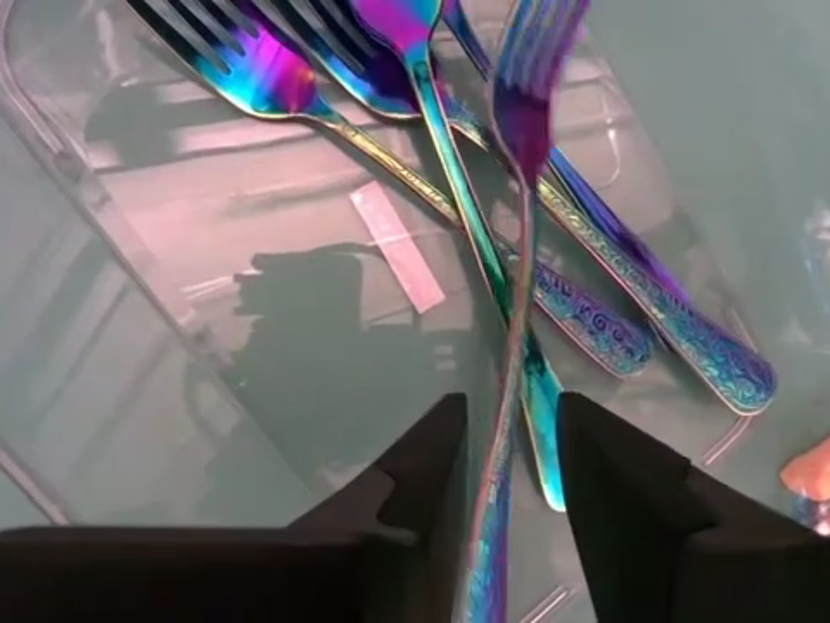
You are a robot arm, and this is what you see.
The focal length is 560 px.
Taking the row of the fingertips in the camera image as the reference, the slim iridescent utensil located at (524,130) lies above it.
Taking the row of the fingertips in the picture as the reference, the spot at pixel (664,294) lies above it.
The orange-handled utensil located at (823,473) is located 0.156m from the end effector's fingertips.
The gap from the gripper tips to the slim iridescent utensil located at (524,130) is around 0.082m.
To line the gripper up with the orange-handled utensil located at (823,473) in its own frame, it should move 0.121m to the right and 0.066m down.
